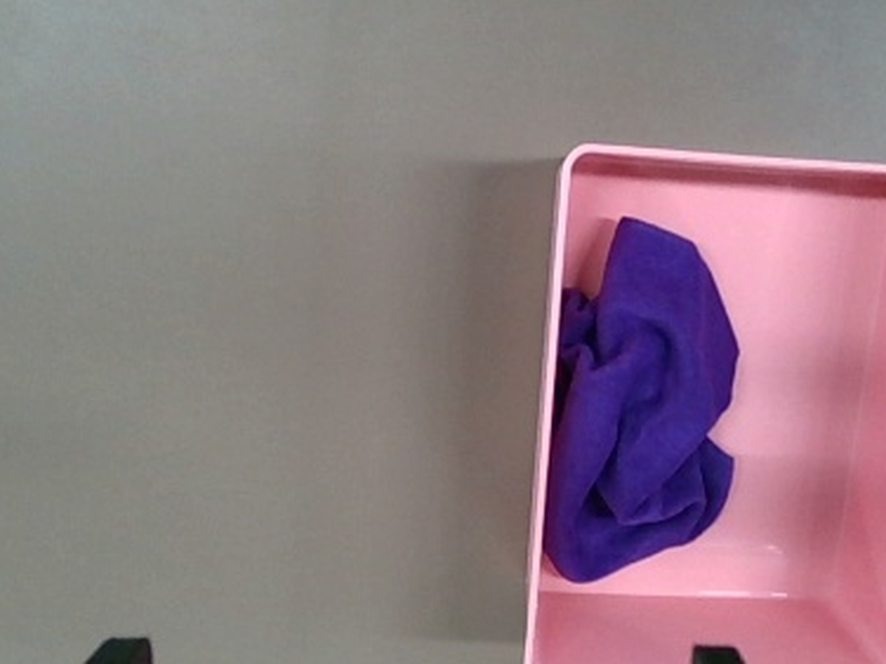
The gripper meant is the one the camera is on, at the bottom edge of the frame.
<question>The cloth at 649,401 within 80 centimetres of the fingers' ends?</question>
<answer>Yes.</answer>
